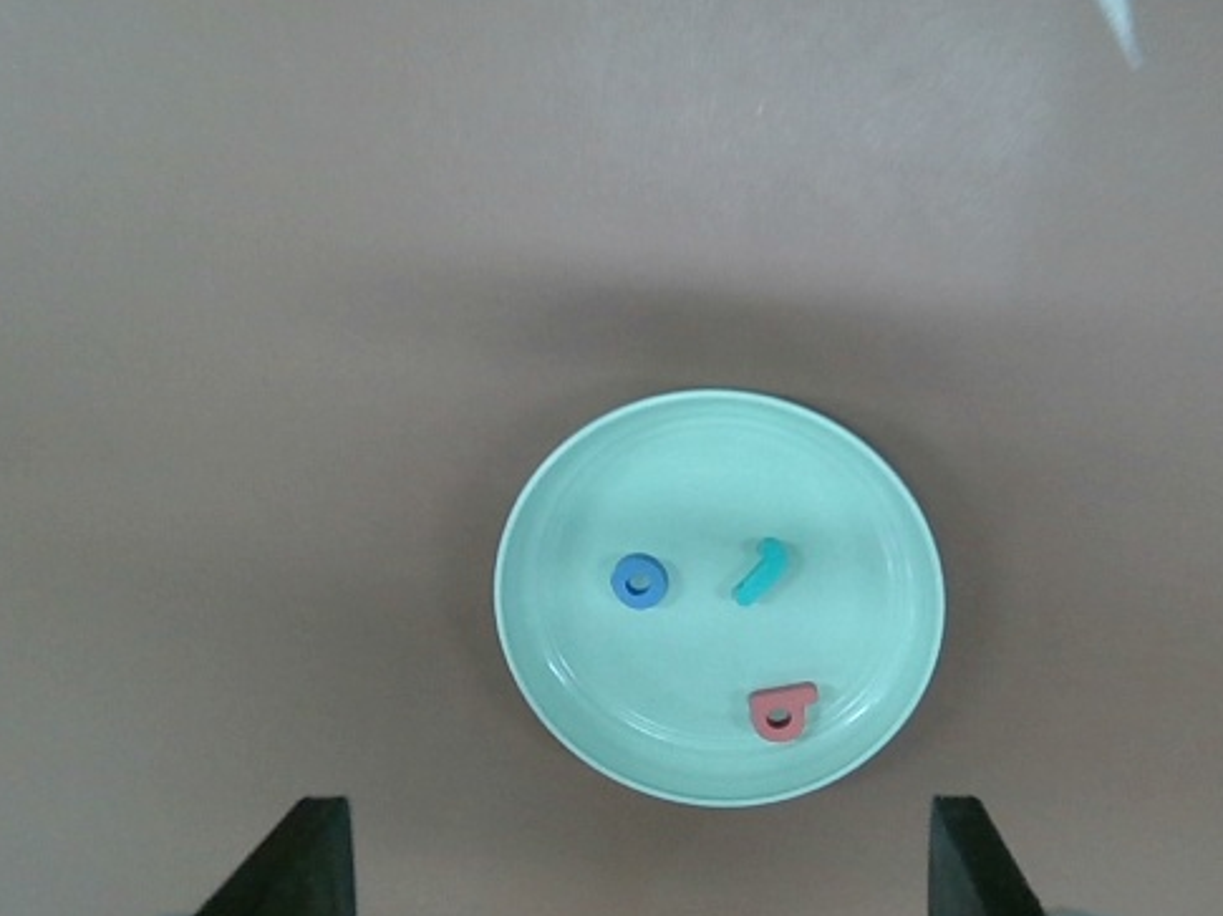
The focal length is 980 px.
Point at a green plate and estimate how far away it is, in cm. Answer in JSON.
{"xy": [684, 480], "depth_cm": 43.8}
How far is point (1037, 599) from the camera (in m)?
0.445
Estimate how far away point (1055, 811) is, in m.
0.472
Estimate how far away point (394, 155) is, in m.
0.416
